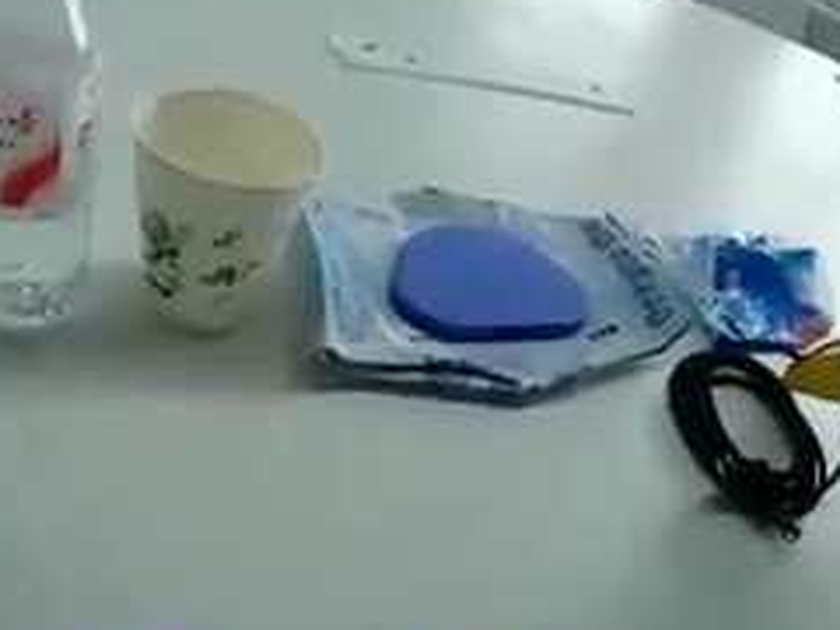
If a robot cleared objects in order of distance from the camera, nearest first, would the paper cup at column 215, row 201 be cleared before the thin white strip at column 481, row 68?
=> yes
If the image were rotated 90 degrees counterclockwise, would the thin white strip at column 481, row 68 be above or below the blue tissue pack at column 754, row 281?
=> below
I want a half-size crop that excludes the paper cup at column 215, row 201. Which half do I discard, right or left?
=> left
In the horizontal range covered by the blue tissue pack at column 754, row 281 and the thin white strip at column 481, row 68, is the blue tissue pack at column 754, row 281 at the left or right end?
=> right
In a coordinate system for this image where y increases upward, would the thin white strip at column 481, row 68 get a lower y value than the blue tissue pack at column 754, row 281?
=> no
